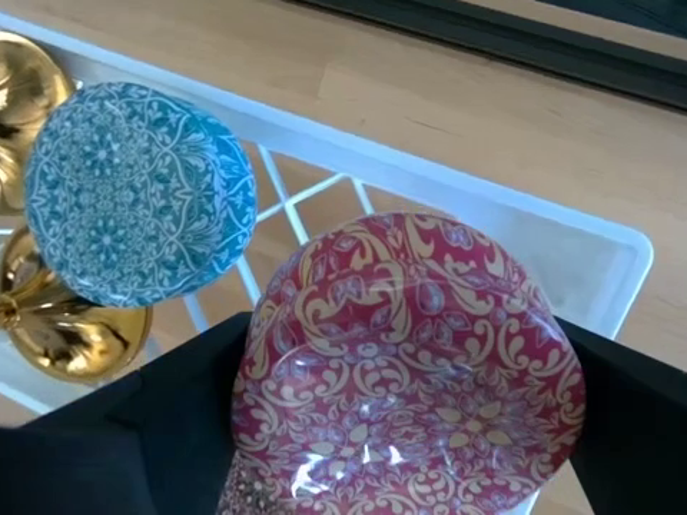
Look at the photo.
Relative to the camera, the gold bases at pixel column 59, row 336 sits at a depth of 16.6 cm.
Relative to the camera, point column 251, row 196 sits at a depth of 13.8 cm.
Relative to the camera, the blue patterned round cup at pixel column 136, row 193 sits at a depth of 12.4 cm.
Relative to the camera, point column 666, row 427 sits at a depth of 6.5 cm.
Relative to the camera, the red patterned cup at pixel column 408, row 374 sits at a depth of 8.3 cm.
